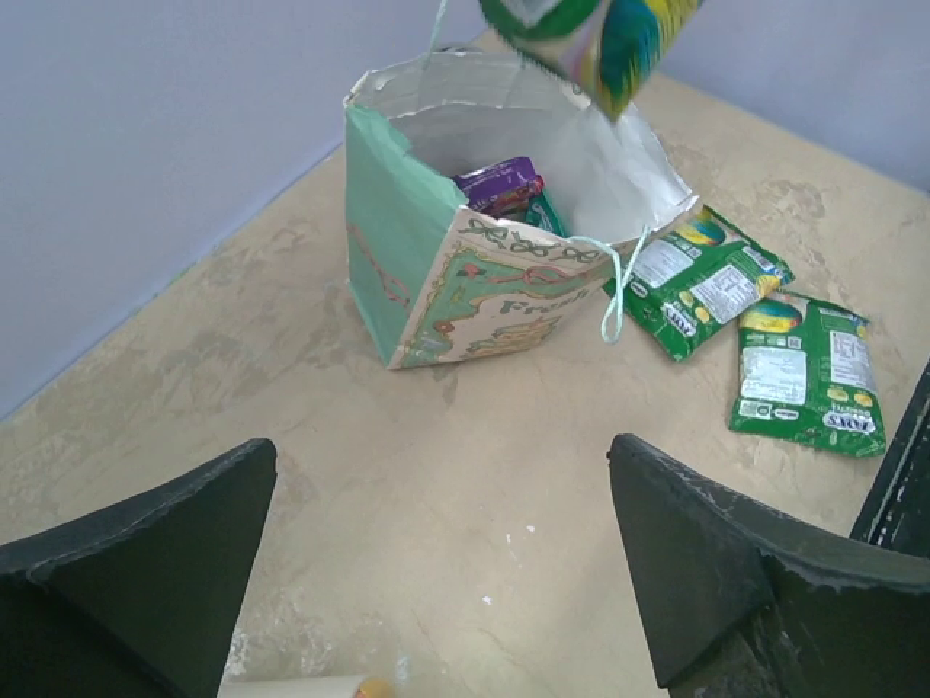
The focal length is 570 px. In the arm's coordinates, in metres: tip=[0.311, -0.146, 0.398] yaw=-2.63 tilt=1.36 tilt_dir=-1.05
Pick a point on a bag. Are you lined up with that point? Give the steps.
Bag: pixel (454, 284)
Going straight down, the gripper lands at: (470, 609)
Offset right in the image ~ -0.009 m
Offset up in the image ~ 0.209 m
Image right, in the arm's axes = (cos(yaw), sin(yaw)) = (cos(-2.63), sin(-2.63)) = (-0.872, -0.490)
Image up, in the arm's axes = (-sin(yaw), cos(yaw)) = (0.490, -0.872)
Move = offset right * image right + offset up * image up = -0.009 * (-0.872, -0.490) + 0.209 * (0.490, -0.872) = (0.110, -0.178) m
Goal = tip + move = (0.311, -0.146) + (0.110, -0.178) = (0.421, -0.324) m
Length of the move = sqrt(0.110**2 + (-0.178)**2) = 0.209 m
Lined up (within 0.02 m)? 0.209 >= 0.02, so no
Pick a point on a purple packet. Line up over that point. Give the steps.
Purple packet: pixel (496, 189)
Going straight down, the gripper lands at: (470, 609)
Offset right in the image ~ 0.025 m
Offset up in the image ~ 0.294 m
Image right, in the arm's axes = (cos(yaw), sin(yaw)) = (cos(-2.63), sin(-2.63)) = (-0.872, -0.490)
Image up, in the arm's axes = (-sin(yaw), cos(yaw)) = (0.490, -0.872)
Move = offset right * image right + offset up * image up = 0.025 * (-0.872, -0.490) + 0.294 * (0.490, -0.872) = (0.122, -0.269) m
Goal = tip + move = (0.311, -0.146) + (0.122, -0.269) = (0.433, -0.415) m
Length of the move = sqrt(0.122**2 + (-0.269)**2) = 0.295 m
Lined up already (within 0.02 m)? 0.295 >= 0.02, so no
